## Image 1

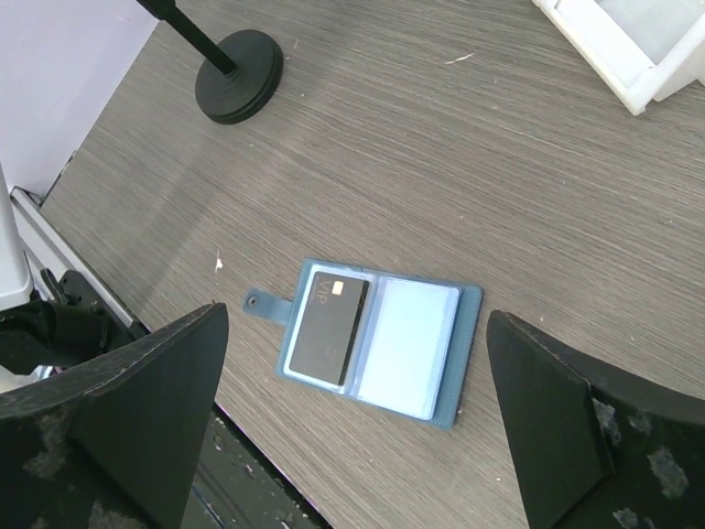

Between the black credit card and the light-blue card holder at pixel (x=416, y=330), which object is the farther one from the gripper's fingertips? the black credit card
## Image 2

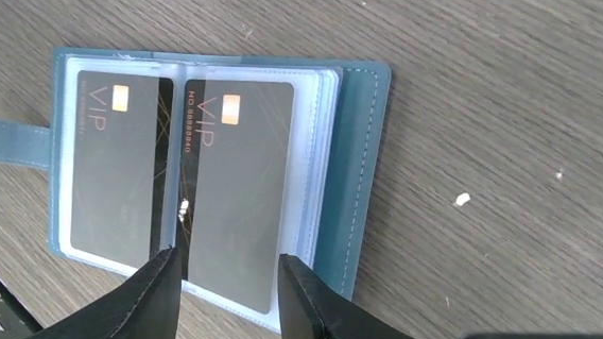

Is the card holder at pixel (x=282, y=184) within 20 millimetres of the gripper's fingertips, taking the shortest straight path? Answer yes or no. no
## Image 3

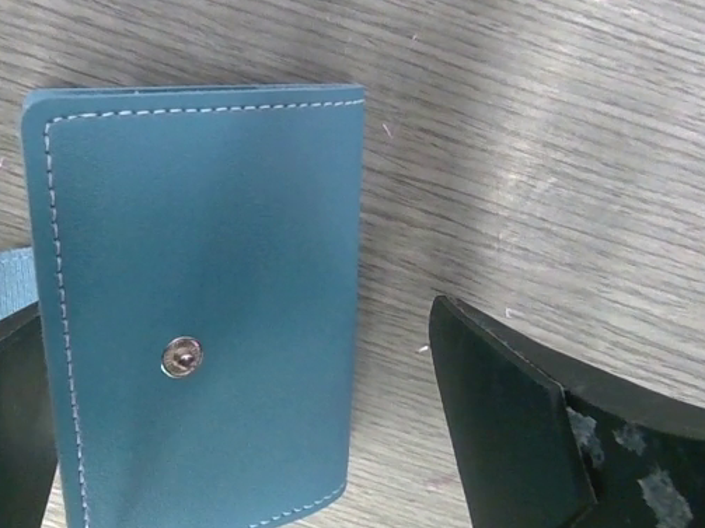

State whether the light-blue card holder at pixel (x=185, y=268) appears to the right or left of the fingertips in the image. left
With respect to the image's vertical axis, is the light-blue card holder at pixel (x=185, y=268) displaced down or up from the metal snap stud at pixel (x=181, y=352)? up
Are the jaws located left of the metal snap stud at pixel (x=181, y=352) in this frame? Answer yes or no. no
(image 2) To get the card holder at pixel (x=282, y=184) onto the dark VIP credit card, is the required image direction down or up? up
